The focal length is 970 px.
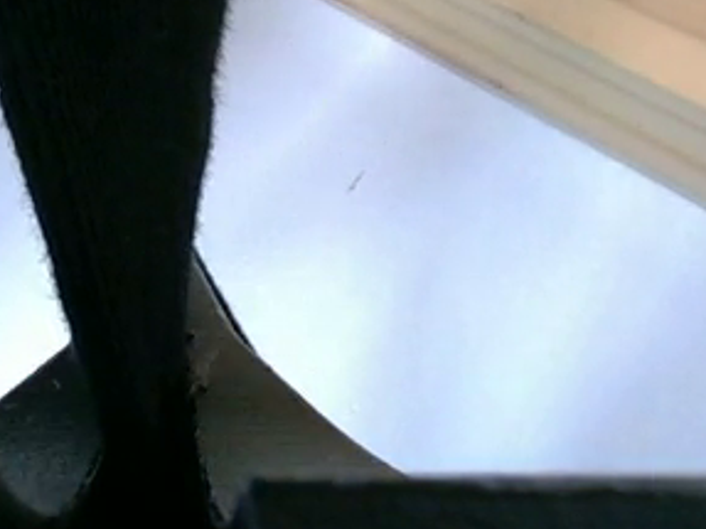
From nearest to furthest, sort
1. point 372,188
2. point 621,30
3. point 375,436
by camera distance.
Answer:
point 621,30, point 375,436, point 372,188

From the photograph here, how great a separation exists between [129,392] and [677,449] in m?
0.21

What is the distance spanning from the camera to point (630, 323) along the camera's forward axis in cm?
27.8

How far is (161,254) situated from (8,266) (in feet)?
0.80

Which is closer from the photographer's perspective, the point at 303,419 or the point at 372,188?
the point at 303,419

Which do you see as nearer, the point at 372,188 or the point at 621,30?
the point at 621,30

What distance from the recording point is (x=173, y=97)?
0.08 m

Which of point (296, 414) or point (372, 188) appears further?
point (372, 188)

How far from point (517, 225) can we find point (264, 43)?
0.335 ft

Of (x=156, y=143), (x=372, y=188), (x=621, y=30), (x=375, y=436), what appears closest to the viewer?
(x=156, y=143)

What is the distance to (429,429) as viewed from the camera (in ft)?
0.91

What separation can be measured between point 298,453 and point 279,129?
0.772 ft

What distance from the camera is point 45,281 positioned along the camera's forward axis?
30.3 centimetres

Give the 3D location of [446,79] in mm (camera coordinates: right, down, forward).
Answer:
(29, -58, 306)

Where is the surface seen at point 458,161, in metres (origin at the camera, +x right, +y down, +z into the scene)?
(0.031, -0.031, 0.298)

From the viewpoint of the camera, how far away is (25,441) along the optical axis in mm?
80

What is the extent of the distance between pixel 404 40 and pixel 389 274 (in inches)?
3.03

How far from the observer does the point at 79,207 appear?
0.242 ft

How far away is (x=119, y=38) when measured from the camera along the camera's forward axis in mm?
72

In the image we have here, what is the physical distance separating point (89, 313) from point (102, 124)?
0.053 ft

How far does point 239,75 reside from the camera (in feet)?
1.04

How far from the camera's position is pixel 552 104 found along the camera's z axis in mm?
288

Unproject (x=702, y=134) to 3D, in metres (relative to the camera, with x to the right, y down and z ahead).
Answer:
(0.085, -0.033, 0.253)
